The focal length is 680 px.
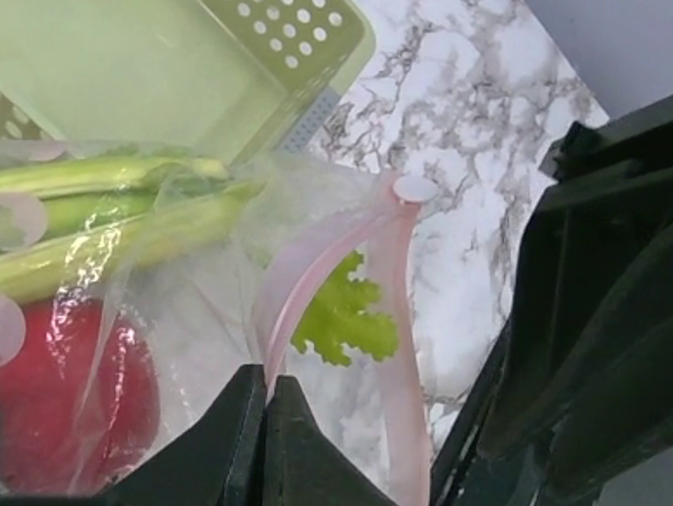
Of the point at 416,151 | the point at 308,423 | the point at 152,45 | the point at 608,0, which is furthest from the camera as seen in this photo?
the point at 608,0

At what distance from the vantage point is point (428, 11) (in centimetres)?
60.9

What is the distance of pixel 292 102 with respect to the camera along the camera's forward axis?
44.7cm

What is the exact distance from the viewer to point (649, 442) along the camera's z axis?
18.9 centimetres

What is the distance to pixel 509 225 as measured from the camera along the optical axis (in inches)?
23.11

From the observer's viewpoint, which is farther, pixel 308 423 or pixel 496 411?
pixel 496 411

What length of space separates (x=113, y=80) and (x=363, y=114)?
19.4 centimetres

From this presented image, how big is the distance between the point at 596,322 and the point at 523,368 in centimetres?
3.7

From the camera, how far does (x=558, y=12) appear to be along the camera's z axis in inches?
28.77

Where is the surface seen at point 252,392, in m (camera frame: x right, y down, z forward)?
(-0.016, 0.026, 0.124)

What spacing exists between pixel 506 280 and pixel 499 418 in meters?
0.37

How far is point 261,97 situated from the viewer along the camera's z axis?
1.516 ft

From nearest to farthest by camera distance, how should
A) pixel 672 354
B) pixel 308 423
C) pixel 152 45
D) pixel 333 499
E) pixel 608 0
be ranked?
pixel 333 499 → pixel 308 423 → pixel 672 354 → pixel 152 45 → pixel 608 0

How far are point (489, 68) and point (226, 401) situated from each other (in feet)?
1.89

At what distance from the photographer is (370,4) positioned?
0.56 meters

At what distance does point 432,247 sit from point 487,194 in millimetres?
92

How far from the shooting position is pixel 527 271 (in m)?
0.21

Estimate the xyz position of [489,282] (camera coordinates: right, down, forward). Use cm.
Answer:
(12.1, 2.4, 54.8)

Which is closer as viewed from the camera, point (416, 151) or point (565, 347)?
point (565, 347)

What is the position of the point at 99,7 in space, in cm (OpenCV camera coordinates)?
(-14.2, -14.6, 40.6)

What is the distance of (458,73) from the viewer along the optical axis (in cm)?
60.7

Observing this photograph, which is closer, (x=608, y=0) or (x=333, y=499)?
(x=333, y=499)

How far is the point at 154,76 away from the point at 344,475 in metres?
0.37
